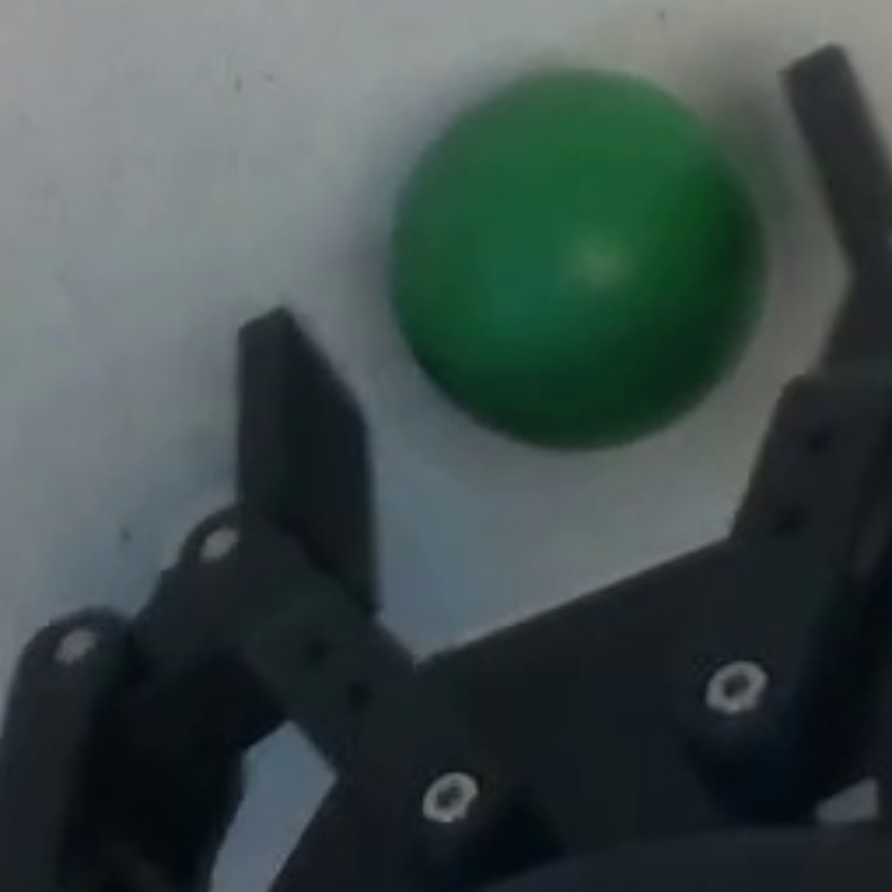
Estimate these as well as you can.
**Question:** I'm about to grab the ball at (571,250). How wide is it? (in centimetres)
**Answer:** The ball at (571,250) has a width of 4.2 cm.

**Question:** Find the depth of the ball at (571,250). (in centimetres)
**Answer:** In camera coordinates, the ball at (571,250) has a depth of 23.1 cm.

